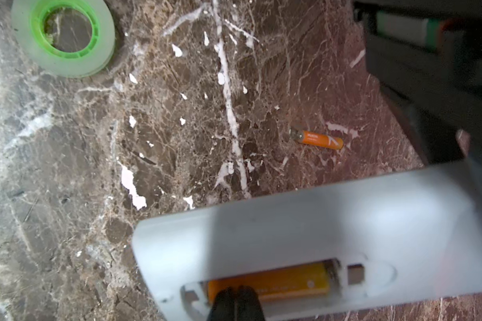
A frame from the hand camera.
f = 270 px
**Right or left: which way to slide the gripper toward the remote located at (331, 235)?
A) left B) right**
B

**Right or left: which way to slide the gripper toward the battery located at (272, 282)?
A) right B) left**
A

